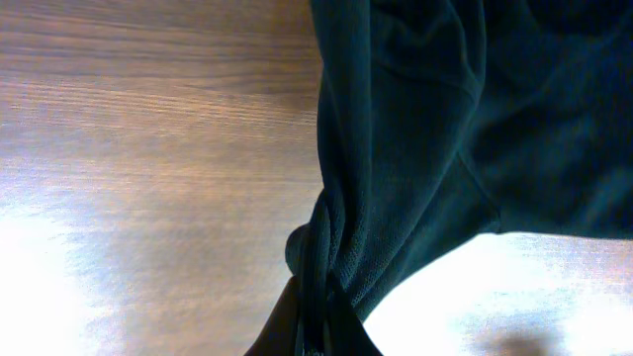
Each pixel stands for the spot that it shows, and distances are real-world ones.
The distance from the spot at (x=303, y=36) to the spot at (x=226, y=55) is 5cm.
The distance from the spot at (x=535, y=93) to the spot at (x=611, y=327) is 35cm.
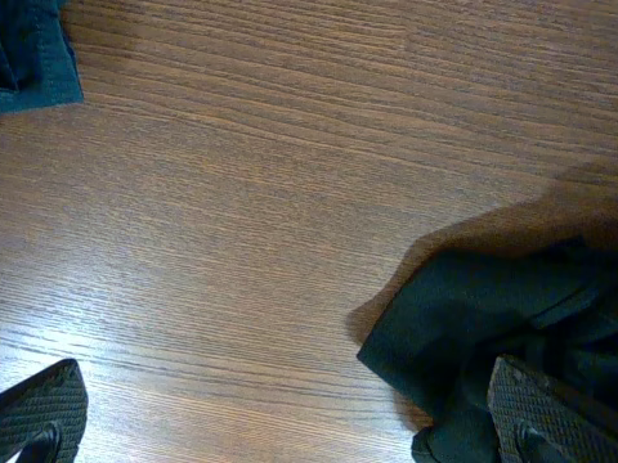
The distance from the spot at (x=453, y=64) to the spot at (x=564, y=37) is 5cm.
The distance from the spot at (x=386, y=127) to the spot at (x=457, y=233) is 7cm.
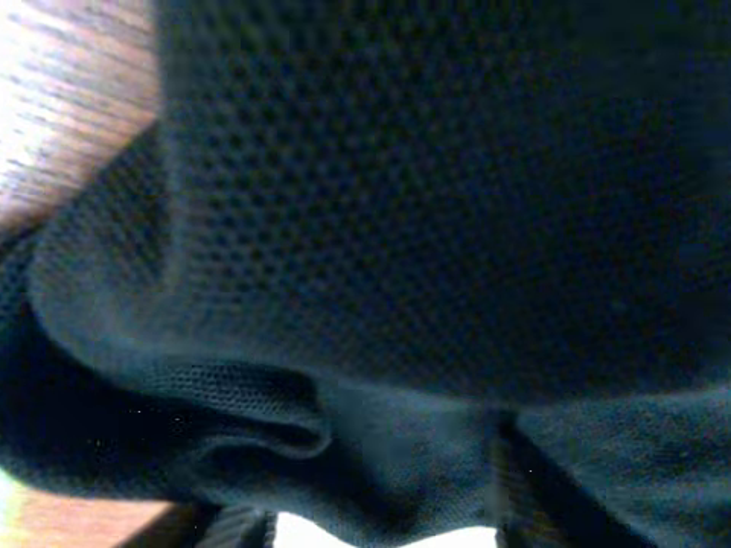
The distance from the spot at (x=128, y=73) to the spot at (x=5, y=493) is 11cm.
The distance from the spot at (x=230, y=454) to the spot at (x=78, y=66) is 6cm.
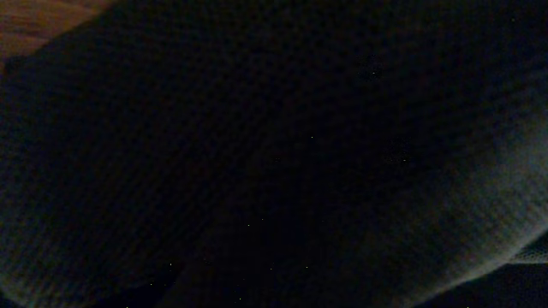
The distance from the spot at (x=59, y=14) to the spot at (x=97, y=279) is 6cm.
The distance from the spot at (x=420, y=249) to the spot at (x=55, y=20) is 9cm.
